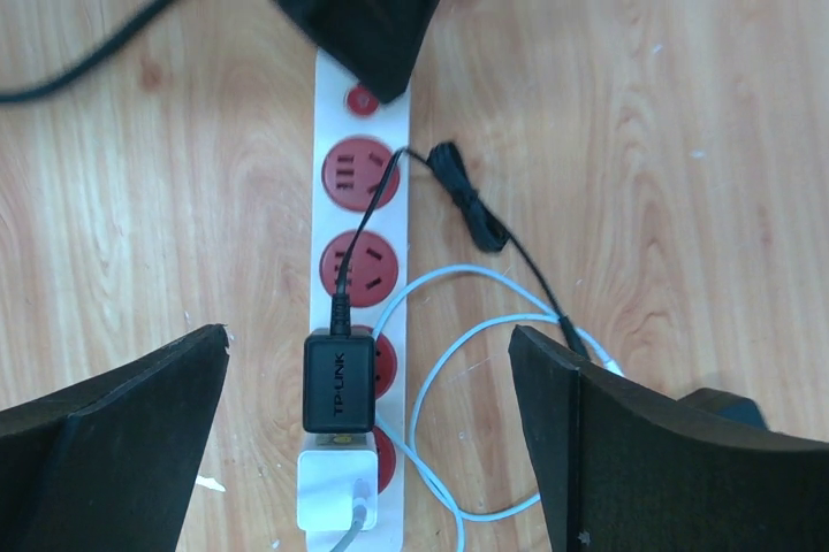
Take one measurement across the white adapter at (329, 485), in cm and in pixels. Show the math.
Physical size ≈ 3.1 cm
Endpoints: (297, 485), (377, 485)
Size in pixels = 377 - 297 = 80 px
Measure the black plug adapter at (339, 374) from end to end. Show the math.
Physical size ≈ 3.7 cm
Endpoints: (339, 336), (339, 432)
Size in pixels = 432 - 336 = 96 px
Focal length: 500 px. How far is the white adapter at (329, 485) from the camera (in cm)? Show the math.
Distance from the camera = focal length * physical size / size in pixels = 500 * 3.1 / 80 = 19.4 cm
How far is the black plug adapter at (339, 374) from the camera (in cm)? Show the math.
Distance from the camera = focal length * physical size / size in pixels = 500 * 3.7 / 96 = 19.3 cm
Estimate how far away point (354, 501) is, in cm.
19.3
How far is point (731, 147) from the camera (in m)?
0.281
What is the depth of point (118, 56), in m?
0.257
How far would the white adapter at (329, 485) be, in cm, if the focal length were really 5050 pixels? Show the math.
Distance from the camera = focal length * physical size / size in pixels = 5050 * 3.1 / 80 = 195.7 cm
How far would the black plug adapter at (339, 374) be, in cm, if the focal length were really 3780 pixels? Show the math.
Distance from the camera = focal length * physical size / size in pixels = 3780 * 3.7 / 96 = 145.7 cm
